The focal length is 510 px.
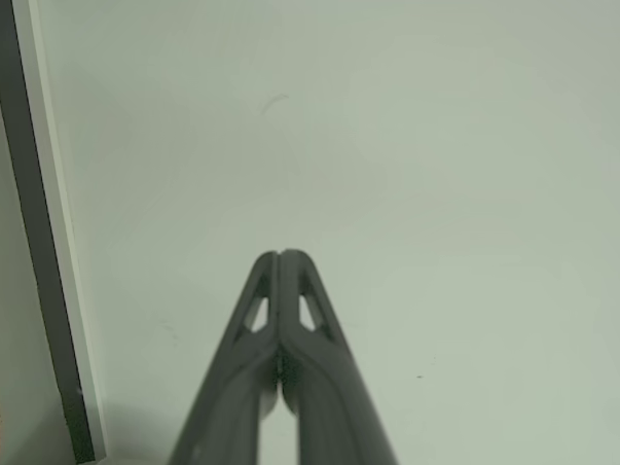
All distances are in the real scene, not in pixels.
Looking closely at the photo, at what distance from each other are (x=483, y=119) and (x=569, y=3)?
0.251ft

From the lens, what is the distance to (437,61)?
0.312 meters

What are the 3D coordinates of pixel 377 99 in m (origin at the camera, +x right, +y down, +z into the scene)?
(0.044, -0.088, 0.334)

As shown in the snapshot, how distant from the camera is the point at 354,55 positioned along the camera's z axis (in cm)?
32.8

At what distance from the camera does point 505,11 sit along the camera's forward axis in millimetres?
293

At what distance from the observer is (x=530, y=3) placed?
289 mm

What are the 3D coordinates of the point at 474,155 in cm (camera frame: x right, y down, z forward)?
(10.5, -5.0, 33.4)

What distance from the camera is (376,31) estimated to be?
1.043 ft

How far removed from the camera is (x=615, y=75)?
0.970 feet

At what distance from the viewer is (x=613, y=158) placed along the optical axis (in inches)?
12.27

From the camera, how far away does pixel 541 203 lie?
34.0 centimetres

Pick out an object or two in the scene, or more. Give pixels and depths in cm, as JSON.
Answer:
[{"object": "wall", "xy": [539, 118], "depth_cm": 31.0}]

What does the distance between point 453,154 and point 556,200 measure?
0.232ft
